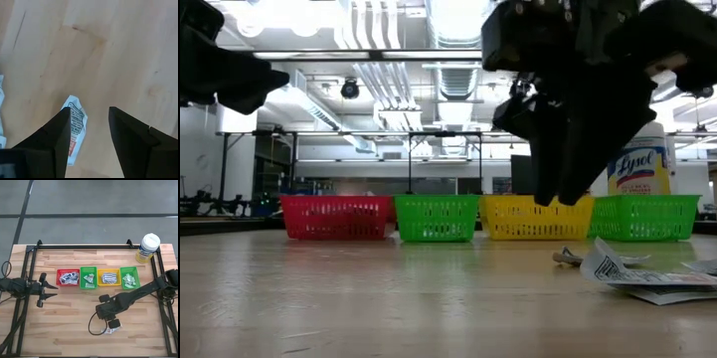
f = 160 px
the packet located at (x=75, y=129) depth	0.149 metres.
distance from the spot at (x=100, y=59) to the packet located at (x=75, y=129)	0.068 metres.
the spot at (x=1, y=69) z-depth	0.141 metres.
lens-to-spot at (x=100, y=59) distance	0.148 metres.
